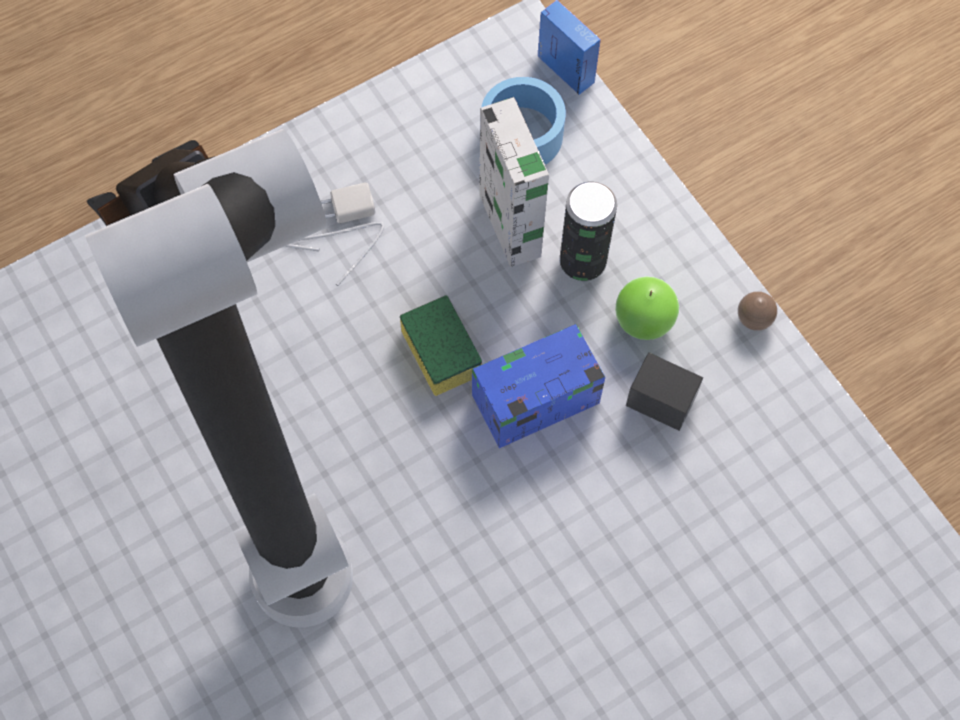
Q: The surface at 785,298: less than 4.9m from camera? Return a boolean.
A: True
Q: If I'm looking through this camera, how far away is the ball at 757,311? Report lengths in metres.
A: 1.56
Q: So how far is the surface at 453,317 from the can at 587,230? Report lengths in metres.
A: 0.17
